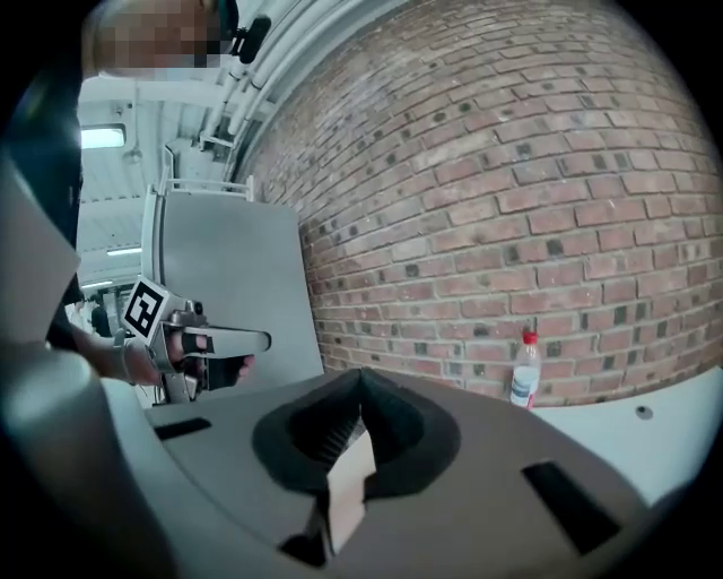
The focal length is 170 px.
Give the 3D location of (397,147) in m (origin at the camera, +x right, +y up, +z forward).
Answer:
(0.110, 0.438, 0.440)

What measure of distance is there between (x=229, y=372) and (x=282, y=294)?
46.2 cm

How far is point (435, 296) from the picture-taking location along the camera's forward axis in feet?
1.472

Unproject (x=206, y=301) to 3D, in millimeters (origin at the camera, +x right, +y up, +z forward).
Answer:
(-482, -43, 420)

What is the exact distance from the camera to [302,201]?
76.3 centimetres

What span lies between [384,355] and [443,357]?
0.684ft

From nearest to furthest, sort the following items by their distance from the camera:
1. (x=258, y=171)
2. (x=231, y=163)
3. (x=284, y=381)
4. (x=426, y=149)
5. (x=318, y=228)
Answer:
(x=426, y=149) → (x=284, y=381) → (x=318, y=228) → (x=258, y=171) → (x=231, y=163)

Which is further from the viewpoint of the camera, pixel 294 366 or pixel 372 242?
pixel 294 366

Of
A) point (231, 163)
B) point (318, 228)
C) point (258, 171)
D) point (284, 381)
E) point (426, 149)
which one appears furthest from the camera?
point (231, 163)

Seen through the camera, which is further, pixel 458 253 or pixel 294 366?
pixel 294 366

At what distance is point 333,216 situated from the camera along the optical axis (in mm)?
643

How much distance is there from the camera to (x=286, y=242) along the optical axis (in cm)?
63.9

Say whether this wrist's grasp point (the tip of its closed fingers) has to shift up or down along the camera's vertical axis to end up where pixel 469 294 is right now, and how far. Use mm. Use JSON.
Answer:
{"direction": "up", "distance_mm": 35}

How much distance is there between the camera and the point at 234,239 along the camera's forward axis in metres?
0.493

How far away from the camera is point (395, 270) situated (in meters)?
0.514

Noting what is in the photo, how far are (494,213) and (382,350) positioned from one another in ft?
1.748

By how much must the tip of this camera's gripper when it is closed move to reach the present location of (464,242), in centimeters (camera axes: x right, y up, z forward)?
(26.4, 16.6, 27.5)

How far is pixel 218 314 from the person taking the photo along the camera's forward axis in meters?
0.444

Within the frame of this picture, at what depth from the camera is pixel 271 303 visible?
57.8 cm

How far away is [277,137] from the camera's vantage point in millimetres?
878

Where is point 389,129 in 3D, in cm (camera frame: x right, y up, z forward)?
(9.0, 51.9, 43.8)

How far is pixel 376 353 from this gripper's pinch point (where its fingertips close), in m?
0.535

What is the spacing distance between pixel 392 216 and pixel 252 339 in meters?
0.475

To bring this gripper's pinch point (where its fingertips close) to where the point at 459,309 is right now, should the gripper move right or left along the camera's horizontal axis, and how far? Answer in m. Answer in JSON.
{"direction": "right", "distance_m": 0.263}

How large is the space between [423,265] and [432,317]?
0.150 meters

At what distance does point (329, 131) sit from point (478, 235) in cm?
74.3

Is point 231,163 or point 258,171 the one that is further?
point 231,163
